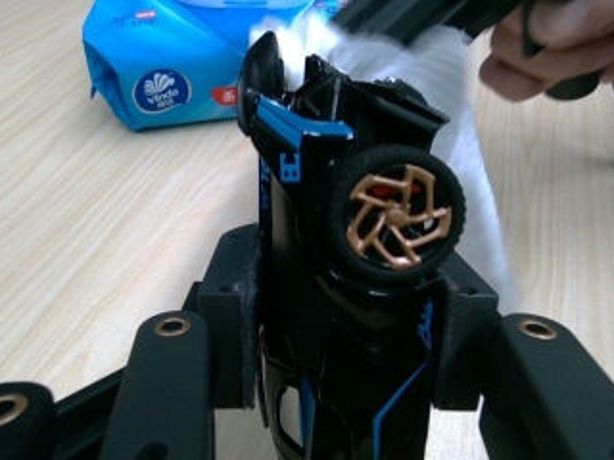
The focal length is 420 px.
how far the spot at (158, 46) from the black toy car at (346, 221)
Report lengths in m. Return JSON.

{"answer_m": 0.229}

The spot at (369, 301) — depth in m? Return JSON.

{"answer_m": 0.074}

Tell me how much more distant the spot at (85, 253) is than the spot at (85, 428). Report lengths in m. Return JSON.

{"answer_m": 0.157}

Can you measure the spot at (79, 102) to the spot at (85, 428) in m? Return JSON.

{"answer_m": 0.306}

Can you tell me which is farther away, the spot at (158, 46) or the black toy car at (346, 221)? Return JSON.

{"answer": "spot at (158, 46)"}

